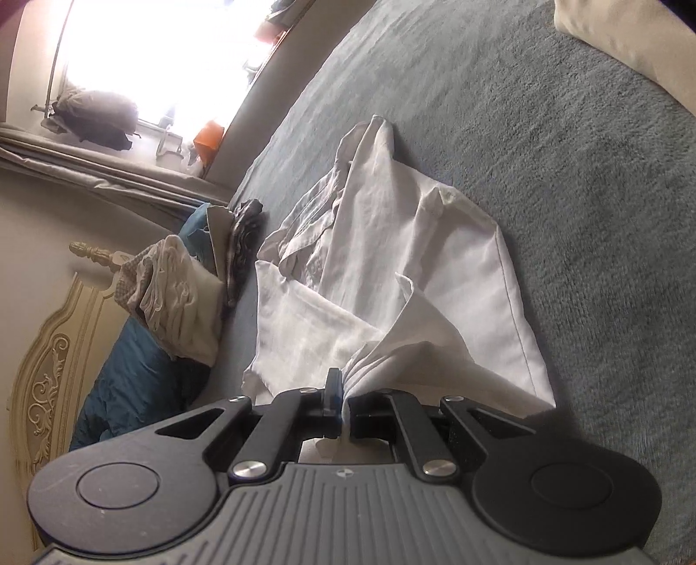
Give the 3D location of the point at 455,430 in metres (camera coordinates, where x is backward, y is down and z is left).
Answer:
(-0.073, 0.032, -0.027)

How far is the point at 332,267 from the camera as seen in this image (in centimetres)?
35.7

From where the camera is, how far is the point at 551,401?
0.460 feet

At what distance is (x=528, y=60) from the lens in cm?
19.3

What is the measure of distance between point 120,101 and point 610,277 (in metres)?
2.488

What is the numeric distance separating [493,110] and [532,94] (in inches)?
1.57

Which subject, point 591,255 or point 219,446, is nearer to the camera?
point 219,446

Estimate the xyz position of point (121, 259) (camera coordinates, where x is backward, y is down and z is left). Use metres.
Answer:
(-1.504, -0.228, 1.269)

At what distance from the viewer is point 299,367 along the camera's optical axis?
14.38 inches

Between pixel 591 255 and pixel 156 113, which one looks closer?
pixel 591 255

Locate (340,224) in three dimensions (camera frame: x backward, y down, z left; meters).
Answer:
(-0.358, -0.084, 0.007)

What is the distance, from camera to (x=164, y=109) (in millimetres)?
1932

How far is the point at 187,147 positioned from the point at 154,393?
5.616 ft

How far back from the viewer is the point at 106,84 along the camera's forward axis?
60.13 inches

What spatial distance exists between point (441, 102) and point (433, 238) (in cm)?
16.4

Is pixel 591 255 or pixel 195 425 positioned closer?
pixel 195 425

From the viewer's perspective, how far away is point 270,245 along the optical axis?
1.751 feet

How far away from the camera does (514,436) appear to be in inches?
2.57

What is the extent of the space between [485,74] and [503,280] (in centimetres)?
21.6

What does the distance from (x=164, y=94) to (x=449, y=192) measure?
2640 millimetres

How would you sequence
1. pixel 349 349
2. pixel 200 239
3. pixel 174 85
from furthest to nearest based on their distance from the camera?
pixel 174 85, pixel 200 239, pixel 349 349

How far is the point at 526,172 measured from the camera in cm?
18.8

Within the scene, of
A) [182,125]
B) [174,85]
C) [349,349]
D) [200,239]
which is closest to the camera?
[349,349]
